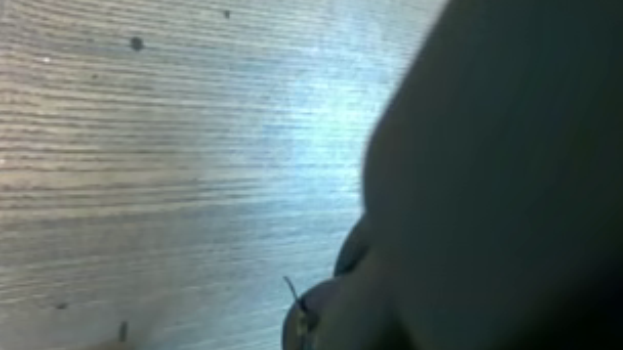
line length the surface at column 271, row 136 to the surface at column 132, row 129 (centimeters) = 6
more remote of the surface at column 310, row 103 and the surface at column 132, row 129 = surface at column 310, row 103
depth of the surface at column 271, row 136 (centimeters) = 26
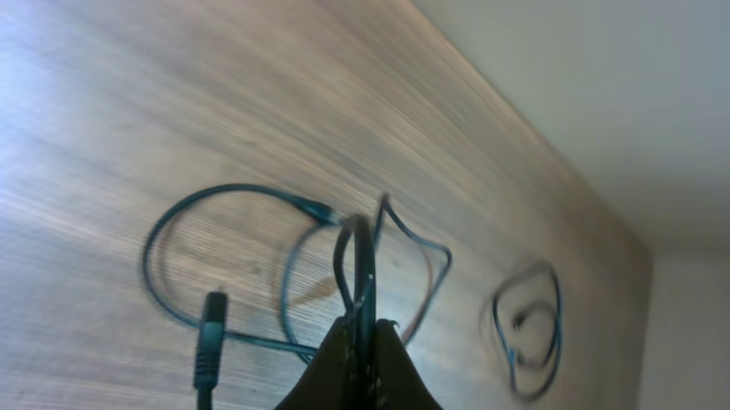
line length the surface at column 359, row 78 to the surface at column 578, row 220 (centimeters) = 50
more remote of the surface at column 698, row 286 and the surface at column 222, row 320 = surface at column 698, row 286
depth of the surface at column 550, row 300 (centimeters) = 59
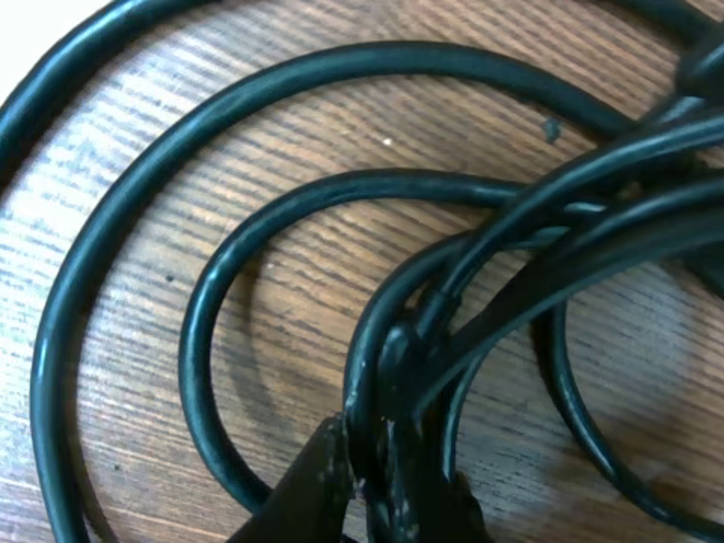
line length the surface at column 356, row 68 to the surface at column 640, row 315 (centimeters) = 8
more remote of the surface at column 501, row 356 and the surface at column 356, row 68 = surface at column 501, row 356
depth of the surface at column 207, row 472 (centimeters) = 11
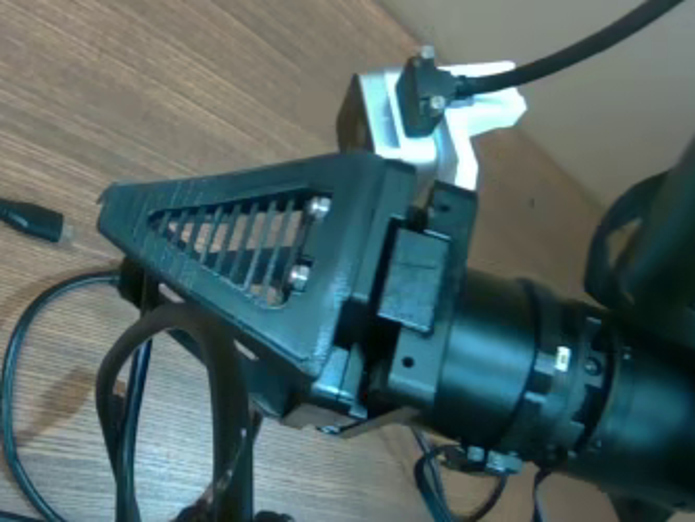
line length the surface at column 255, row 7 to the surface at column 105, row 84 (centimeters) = 14
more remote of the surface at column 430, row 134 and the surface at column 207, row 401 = surface at column 207, row 401
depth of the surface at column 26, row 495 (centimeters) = 30
